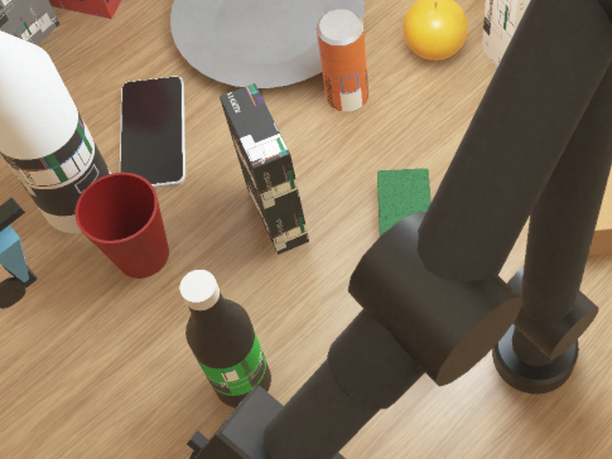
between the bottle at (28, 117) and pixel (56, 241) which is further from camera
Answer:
Pixel (56, 241), by depth.
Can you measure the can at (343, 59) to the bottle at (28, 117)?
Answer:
Somewhere around 13.6 inches.
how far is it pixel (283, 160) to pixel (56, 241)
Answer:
Somewhere around 13.0 inches.
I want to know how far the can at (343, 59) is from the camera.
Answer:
I'd say 42.3 inches.
